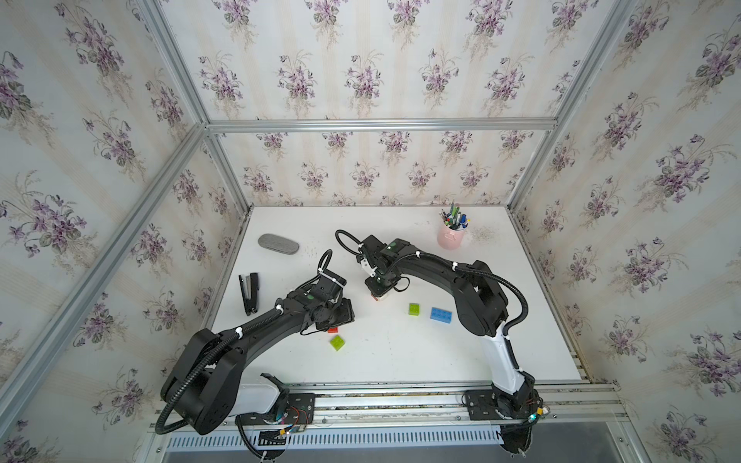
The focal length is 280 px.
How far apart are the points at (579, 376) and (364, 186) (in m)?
0.950
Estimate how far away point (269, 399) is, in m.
0.611
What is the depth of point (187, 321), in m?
0.867
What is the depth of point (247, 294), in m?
0.937
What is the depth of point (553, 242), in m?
1.045
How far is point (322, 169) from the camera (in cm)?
112.5
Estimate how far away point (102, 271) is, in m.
0.566
